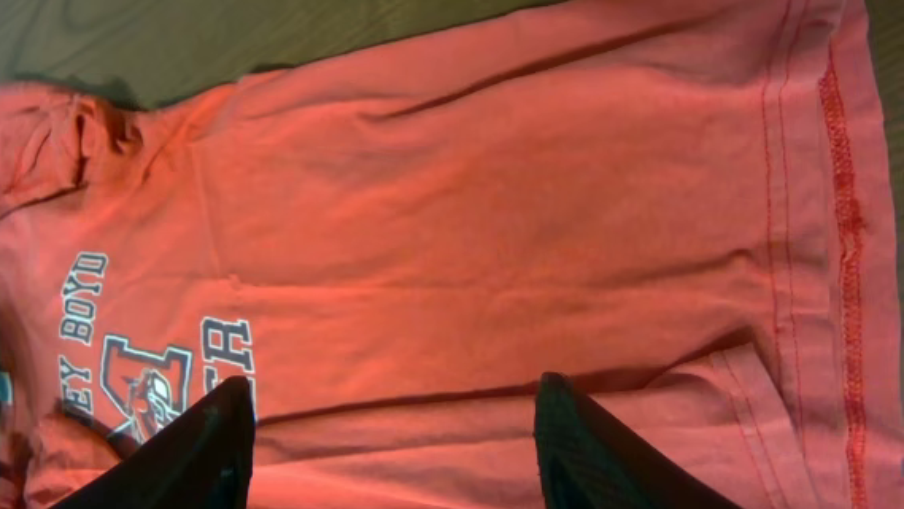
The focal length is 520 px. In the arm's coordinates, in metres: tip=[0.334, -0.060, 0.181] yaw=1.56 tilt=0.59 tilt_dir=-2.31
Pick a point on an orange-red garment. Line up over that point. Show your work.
Orange-red garment: pixel (563, 188)
Spot straight below the gripper: (557, 279)
Gap right in the picture ≈ 0.001 m
Gap up in the picture ≈ 0.047 m
Picture right, in the arm's axes = (cos(yaw), sin(yaw)) = (cos(1.56), sin(1.56)) = (0.011, 1.000)
Picture up, in the arm's axes = (-sin(yaw), cos(yaw)) = (-1.000, 0.011)
Move = gap right × picture right + gap up × picture up = 0.001 × (0.011, 1.000) + 0.047 × (-1.000, 0.011) = (-0.047, 0.002) m
Target = tip + move = (0.334, -0.060) + (-0.047, 0.002) = (0.287, -0.058) m
Distance to move = √((-0.047)² + 0.002²) = 0.047 m
Lined up before moving (within 0.02 m)? 0.047 ≥ 0.02, so no
